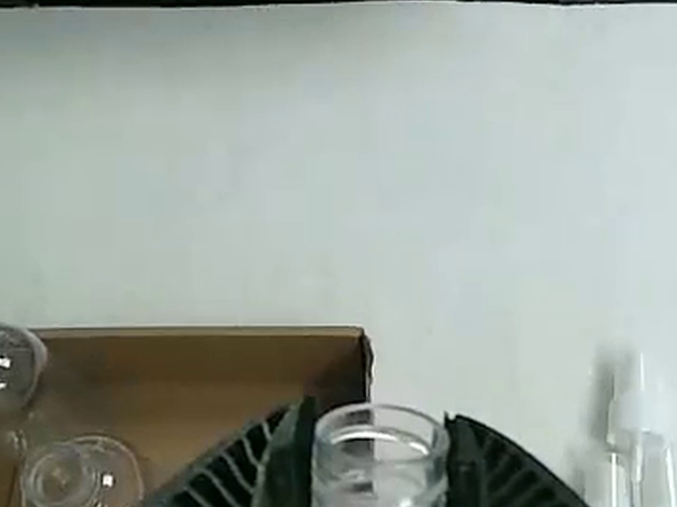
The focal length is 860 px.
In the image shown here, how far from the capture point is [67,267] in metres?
0.435

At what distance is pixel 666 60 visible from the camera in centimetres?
45.7

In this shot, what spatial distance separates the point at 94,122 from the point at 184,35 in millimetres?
72

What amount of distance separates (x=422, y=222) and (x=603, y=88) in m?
0.125

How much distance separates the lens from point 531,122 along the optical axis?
1.469 ft

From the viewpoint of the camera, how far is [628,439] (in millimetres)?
364

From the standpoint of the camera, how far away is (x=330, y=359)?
0.368 m

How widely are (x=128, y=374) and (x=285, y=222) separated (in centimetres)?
10.6

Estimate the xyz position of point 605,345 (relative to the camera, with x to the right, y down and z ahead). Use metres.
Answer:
(0.123, 0.042, 0.386)

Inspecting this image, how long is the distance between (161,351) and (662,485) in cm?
22.3

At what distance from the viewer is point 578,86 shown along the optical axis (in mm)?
455

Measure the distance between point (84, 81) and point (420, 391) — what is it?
0.259m

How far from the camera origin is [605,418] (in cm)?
37.0

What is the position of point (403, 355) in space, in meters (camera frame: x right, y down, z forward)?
(0.030, 0.047, 0.392)

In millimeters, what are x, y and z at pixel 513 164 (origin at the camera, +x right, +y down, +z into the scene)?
(89, -45, 436)

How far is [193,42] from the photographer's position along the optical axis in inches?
19.54

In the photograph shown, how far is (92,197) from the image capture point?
0.456 metres

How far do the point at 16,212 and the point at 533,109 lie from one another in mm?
271
